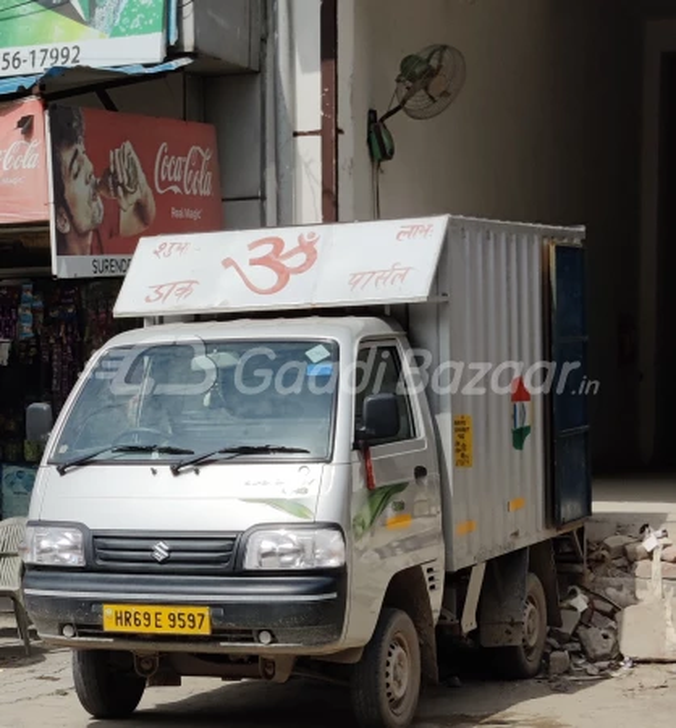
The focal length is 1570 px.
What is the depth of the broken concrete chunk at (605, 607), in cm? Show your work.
Opposite edges: (592, 600), (615, 613)
Actual size ≈ 16.9 cm
Size in pixels = √((615 − 592)² + (613 − 600)²) = 26 px
Depth = focal length × actual size / size in pixels = 1570 × 16.9 / 26 = 1020.5 cm
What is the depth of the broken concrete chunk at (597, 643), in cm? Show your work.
Opposite edges: (578, 638), (617, 638)
Actual size ≈ 23.9 cm
Size in pixels = 617 − 578 = 39 px
Depth = focal length × actual size / size in pixels = 1570 × 23.9 / 39 = 962.1 cm
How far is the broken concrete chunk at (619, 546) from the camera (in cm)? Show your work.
Opposite edges: (602, 541), (635, 541)
Actual size ≈ 21.6 cm
Size in pixels = 635 − 602 = 33 px
Depth = focal length × actual size / size in pixels = 1570 × 21.6 / 33 = 1027.6 cm
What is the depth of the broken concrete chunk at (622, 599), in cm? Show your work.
Opposite edges: (604, 595), (635, 600)
Actual size ≈ 20.4 cm
Size in pixels = √((635 − 604)² + (600 − 595)²) = 31 px
Depth = focal length × actual size / size in pixels = 1570 × 20.4 / 31 = 1033.2 cm
